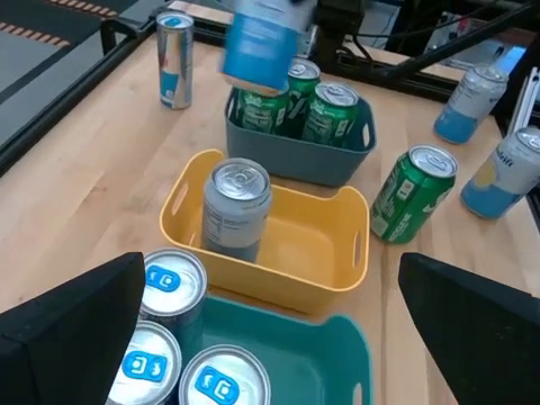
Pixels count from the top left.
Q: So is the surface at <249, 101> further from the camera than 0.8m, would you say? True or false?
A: False
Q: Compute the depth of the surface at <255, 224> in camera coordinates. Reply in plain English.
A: Roughly 0.338m from the viewpoint.
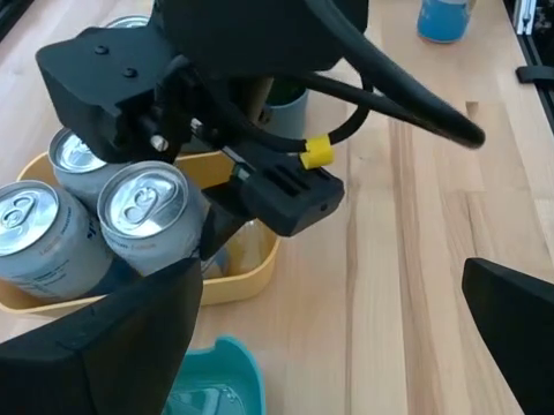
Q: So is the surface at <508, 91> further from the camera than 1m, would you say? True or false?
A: False
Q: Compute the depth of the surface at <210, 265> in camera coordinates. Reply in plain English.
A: Roughly 0.313m from the viewpoint.
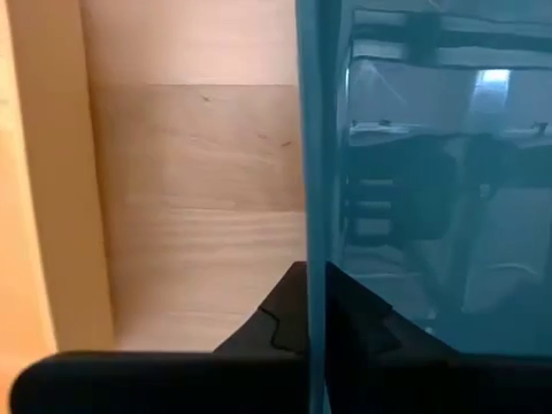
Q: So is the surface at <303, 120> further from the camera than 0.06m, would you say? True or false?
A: True
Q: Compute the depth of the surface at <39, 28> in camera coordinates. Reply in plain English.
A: Roughly 0.101m from the viewpoint.
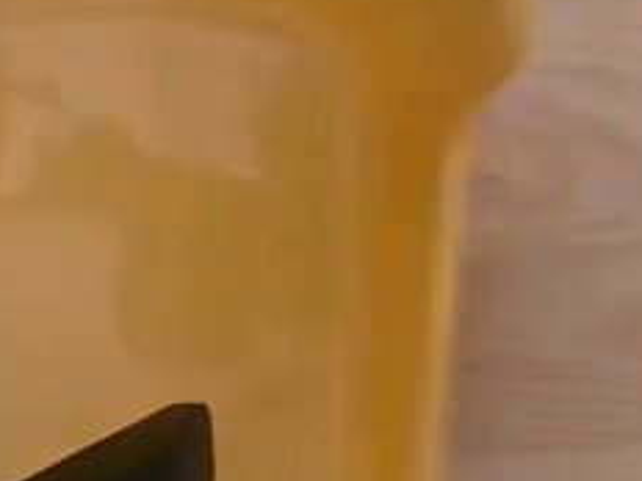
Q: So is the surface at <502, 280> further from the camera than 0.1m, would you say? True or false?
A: True
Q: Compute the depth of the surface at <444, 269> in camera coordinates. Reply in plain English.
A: Roughly 0.176m from the viewpoint.
